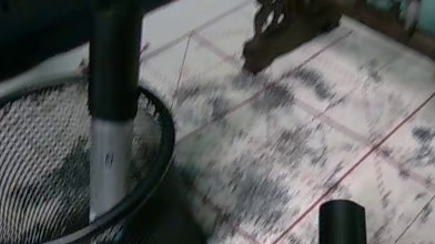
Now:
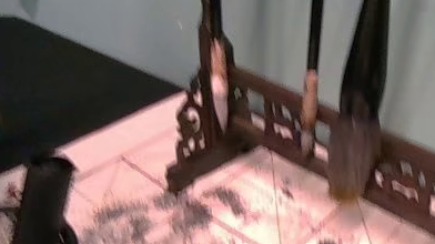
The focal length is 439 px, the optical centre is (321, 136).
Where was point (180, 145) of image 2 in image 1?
[257, 19]
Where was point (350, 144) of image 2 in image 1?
out of view
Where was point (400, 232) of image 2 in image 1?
out of view
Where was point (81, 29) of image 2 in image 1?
out of view
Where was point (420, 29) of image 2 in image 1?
out of view
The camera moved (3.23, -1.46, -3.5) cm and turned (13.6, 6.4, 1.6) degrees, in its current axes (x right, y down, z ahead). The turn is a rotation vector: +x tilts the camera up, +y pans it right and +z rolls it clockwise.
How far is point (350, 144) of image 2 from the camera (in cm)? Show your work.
Match in image 1: out of view, so can't triangulate
Depth ≈ 25.3 cm
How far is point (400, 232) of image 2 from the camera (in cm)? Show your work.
Match in image 1: out of view, so can't triangulate
Depth ≈ 34.7 cm
